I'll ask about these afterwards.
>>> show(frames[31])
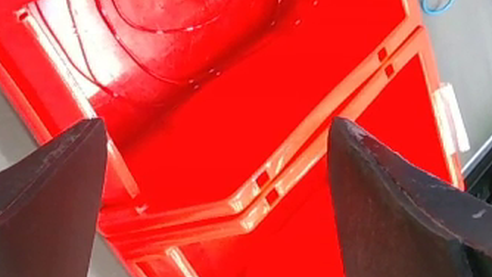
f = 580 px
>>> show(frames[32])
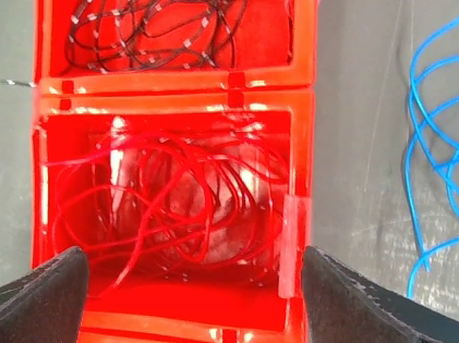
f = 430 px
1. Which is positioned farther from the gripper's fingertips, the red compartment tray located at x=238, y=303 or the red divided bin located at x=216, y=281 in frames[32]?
red divided bin
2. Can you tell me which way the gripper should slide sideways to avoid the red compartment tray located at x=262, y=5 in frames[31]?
left
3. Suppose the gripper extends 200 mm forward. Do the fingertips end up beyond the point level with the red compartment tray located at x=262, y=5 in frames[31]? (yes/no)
yes
